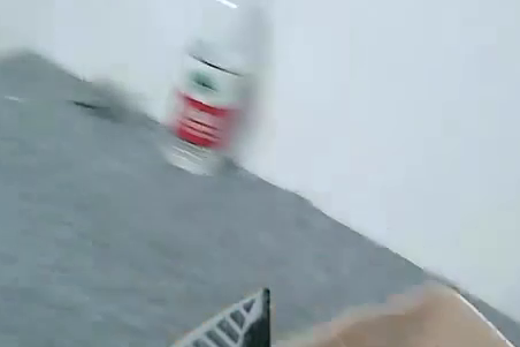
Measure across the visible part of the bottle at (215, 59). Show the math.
Real span: about 6.5 cm
Edge pixels: (188, 52), (252, 70)
Span in pixels = sqrt((252 - 188)^2 + (70 - 52)^2) = 66 px
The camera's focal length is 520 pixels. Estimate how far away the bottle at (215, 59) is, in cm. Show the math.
Depth = focal length * real span / span in pixels = 520 * 6.5 / 66 = 51.2 cm
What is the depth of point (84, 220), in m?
0.43
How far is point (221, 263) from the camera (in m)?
0.47
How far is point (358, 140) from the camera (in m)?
0.55
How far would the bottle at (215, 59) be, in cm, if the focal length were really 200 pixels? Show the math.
Depth = focal length * real span / span in pixels = 200 * 6.5 / 66 = 19.7 cm
